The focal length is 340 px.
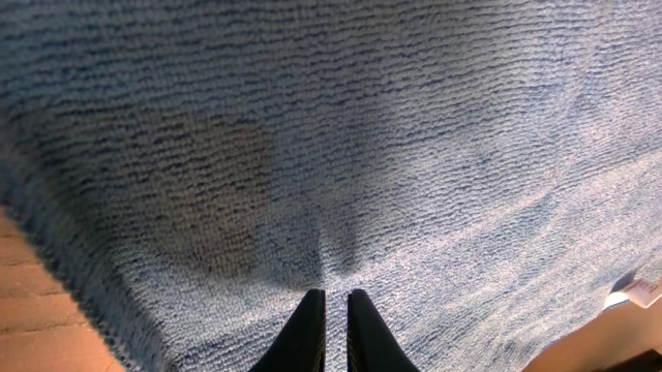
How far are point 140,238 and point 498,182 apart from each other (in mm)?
106

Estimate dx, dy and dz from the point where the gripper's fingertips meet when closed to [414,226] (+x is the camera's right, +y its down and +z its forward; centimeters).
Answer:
(2.6, -2.1, 1.1)

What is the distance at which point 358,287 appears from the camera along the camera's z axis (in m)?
0.108

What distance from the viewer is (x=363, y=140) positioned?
84 millimetres

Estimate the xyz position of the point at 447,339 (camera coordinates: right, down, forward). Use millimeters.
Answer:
(51, 67, 148)

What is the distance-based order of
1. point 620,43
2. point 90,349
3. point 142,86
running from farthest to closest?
point 620,43 → point 90,349 → point 142,86

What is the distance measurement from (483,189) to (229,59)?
8.8cm

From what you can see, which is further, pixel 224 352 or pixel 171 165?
pixel 224 352

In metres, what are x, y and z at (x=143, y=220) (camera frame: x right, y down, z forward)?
(-0.041, 0.007, 0.072)

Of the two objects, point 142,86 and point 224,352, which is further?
point 224,352

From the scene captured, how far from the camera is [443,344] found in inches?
5.86

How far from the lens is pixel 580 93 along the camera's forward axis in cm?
10.9

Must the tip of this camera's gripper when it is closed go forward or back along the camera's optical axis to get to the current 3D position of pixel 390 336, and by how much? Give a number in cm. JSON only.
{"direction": "back", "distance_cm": 2.8}

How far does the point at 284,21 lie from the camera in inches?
2.57

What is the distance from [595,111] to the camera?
116 mm

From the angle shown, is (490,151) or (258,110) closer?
(258,110)

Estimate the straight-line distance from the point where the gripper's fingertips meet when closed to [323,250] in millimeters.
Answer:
16

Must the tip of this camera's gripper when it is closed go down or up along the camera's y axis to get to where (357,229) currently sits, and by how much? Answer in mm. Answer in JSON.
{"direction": "up", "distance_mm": 21}

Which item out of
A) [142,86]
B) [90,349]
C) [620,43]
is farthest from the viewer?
[620,43]

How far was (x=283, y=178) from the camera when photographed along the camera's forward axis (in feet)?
0.264

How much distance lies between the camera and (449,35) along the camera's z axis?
8.1cm

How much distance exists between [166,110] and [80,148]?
0.66 inches

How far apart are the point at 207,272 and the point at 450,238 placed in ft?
0.259

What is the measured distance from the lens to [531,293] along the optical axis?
0.164 meters

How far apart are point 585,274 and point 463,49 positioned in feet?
0.540

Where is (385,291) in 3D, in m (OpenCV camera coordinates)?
(0.018, 0.036, 0.115)

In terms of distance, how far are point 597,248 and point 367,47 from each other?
0.172 m
